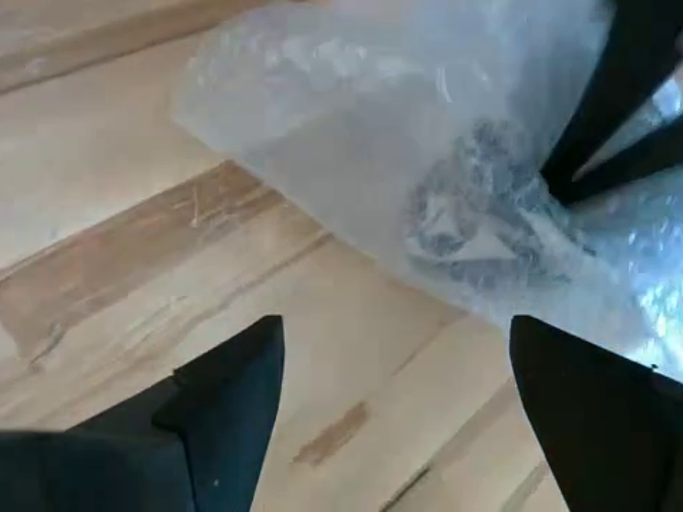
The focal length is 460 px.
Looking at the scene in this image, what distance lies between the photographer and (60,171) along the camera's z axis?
0.676ft

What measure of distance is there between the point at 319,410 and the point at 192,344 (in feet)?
0.212

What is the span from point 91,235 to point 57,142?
45 millimetres

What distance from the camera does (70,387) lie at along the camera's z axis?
18.6 cm

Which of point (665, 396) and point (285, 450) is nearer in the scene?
point (665, 396)

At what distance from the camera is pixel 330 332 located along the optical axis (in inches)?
8.84

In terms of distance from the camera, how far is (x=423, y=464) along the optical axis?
222mm

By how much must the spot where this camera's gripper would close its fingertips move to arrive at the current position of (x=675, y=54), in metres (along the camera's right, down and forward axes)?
(0.075, -0.074, 0.011)

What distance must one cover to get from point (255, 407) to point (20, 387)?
147 millimetres

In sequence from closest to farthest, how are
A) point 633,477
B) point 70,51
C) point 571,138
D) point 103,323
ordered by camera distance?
point 633,477, point 571,138, point 103,323, point 70,51

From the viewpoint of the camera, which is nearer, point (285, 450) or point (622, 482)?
point (622, 482)

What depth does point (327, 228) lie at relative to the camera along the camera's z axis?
0.782 feet

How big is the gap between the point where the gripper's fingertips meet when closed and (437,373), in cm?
13.8

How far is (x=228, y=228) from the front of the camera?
0.730 ft

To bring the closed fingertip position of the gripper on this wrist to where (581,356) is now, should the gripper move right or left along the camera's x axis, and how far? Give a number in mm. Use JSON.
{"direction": "right", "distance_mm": 28}

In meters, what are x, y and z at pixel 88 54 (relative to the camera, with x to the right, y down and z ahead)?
(-0.120, -0.096, 0.223)

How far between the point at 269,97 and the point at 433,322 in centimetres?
14.7

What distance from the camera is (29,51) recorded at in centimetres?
21.5

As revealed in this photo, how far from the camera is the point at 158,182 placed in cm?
21.8

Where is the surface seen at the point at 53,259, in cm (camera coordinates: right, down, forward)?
(-12.0, 0.2, 19.6)

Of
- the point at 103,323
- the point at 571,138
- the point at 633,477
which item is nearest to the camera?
the point at 633,477

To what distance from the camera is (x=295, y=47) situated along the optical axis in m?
0.252

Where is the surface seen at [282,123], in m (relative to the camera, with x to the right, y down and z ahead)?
(-0.031, -0.070, 0.244)

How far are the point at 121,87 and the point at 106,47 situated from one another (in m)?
0.022

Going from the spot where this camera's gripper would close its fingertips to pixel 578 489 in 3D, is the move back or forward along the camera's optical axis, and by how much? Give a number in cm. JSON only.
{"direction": "back", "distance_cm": 3.1}

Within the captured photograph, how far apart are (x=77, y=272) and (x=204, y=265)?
0.168 feet
